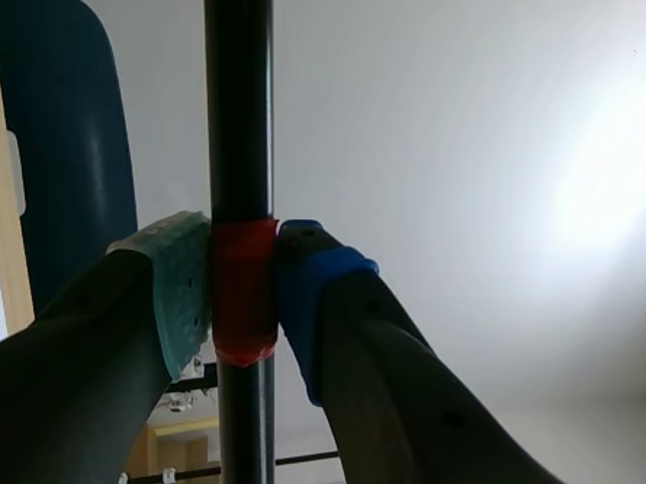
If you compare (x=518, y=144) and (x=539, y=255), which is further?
(x=539, y=255)

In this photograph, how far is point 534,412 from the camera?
249.5 cm

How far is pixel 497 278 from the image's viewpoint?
1837 mm

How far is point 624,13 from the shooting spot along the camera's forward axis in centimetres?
131.7

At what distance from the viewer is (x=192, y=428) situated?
2296 millimetres

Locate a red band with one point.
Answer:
[241,298]

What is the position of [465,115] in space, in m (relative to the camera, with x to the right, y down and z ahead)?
(0.353, -0.316, 1.421)

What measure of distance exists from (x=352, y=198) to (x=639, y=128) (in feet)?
2.617

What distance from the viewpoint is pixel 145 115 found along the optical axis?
1274mm

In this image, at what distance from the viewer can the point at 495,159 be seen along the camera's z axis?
152.9 cm

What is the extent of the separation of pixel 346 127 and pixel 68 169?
0.819 m

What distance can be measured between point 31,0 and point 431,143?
1025 mm

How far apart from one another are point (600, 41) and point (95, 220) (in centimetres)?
123.6

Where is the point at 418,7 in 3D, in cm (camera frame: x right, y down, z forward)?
(20.7, -50.8, 122.2)

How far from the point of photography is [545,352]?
84.67 inches

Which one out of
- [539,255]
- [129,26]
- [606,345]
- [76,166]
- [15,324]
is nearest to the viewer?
[15,324]

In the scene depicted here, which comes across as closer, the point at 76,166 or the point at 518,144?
the point at 76,166

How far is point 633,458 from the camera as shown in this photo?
239.0cm
